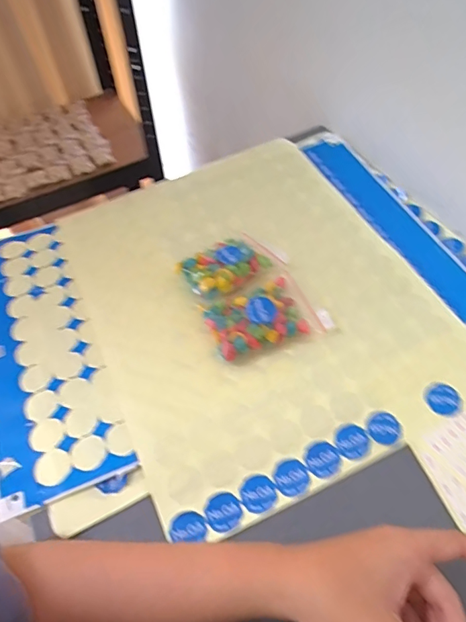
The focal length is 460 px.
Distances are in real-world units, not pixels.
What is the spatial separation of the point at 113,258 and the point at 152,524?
27.7 cm

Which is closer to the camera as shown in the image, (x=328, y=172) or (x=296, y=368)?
(x=296, y=368)

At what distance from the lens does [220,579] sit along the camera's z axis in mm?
254

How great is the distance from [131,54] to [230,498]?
791mm

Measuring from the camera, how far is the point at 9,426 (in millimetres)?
403

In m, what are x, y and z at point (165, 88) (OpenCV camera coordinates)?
(-0.192, -0.633, 1.303)

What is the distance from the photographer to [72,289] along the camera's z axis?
490 mm

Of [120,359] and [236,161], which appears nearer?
[120,359]

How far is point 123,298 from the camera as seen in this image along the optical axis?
47.4cm

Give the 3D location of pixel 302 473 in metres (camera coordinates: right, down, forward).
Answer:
(0.056, 0.130, 0.369)

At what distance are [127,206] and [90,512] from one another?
366 millimetres

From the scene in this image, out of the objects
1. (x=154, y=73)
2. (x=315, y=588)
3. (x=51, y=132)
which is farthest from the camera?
(x=154, y=73)

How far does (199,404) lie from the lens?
401 millimetres

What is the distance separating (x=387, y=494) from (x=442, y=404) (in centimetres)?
9.4

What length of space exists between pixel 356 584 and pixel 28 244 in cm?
47.8

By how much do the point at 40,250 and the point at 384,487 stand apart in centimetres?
43.7

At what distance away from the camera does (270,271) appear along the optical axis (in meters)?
0.47

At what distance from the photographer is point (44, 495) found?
365 mm

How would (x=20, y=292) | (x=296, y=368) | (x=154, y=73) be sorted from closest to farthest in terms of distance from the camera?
(x=296, y=368), (x=20, y=292), (x=154, y=73)

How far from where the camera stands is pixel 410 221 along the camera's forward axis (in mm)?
535

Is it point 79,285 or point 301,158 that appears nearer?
point 79,285

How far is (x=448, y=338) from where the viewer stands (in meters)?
0.43

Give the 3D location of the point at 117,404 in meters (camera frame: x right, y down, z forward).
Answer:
(-0.103, 0.083, 0.406)
